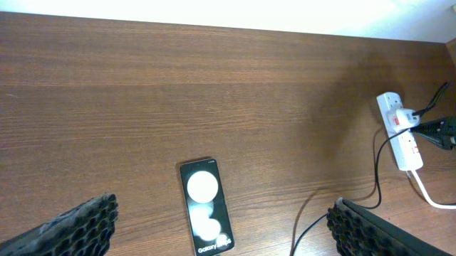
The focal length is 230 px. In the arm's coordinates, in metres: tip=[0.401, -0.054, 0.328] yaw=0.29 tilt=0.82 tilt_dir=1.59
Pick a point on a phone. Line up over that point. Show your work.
Phone: at (203, 191)
Spot straight below the gripper: (172, 207)
Error right in the picture ≈ 0.052 m
Error up in the picture ≈ 0.027 m
Picture right, in the arm's axes = (cos(yaw), sin(yaw)) = (cos(0.29), sin(0.29)) = (0.958, 0.286)
Picture up, in the arm's axes = (-sin(yaw), cos(yaw)) = (-0.286, 0.958)
Move = error right × picture right + error up × picture up = 0.052 × (0.958, 0.286) + 0.027 × (-0.286, 0.958) = (0.042, 0.041) m
Target = tip + move = (0.401, -0.054) + (0.042, 0.041) = (0.443, -0.013) m
Distance to move = √(0.042² + 0.041²) = 0.059 m
Lined up before moving (within 0.02 m)? 0.059 ≥ 0.02, so no
